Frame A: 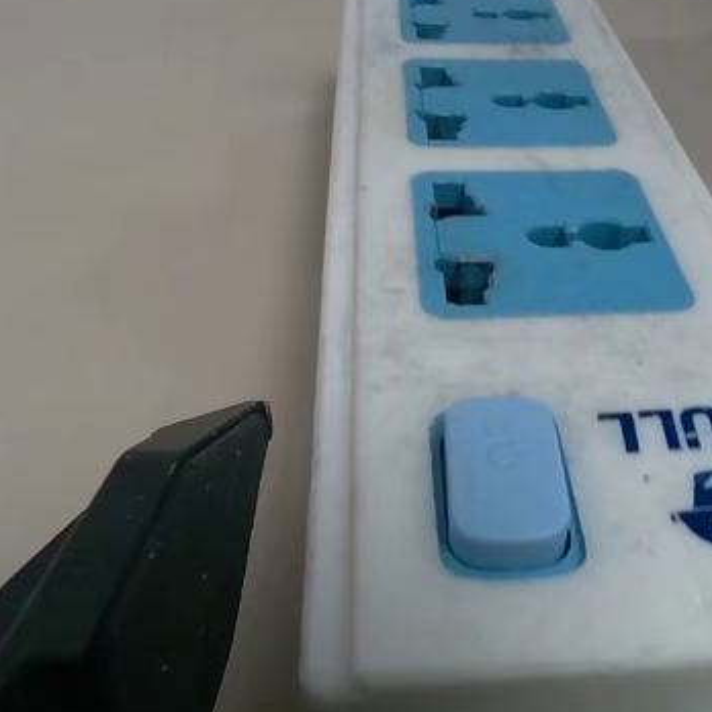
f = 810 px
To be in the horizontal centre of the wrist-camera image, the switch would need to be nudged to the left.
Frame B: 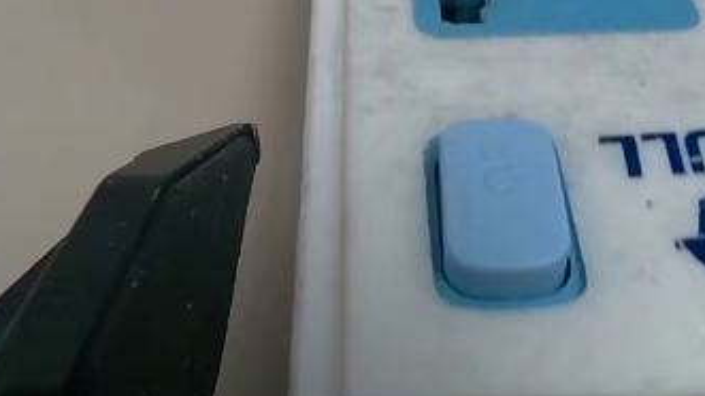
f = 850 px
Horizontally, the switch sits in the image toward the right.
